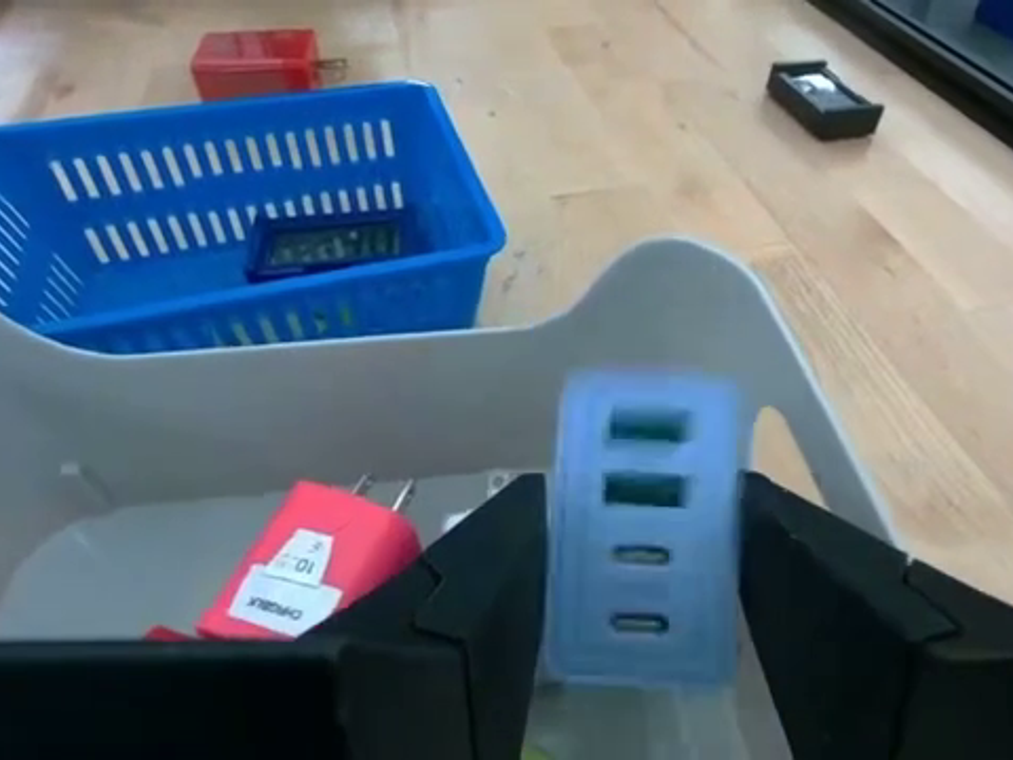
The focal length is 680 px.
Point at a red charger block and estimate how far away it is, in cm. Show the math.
Position in the image: (245, 62)
Edge pixels: (192, 68), (318, 55)
Span in the image = sqrt((318 - 192)^2 + (68 - 55)^2) = 127 px
True span ≈ 5.9 cm
Distance from the camera = focal length * true span / span in the image = 680 * 5.9 / 127 = 31.6 cm
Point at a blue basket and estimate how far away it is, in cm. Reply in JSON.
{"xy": [96, 210], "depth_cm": 23.8}
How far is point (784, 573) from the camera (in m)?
0.083
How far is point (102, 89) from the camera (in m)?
0.357
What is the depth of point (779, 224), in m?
0.297
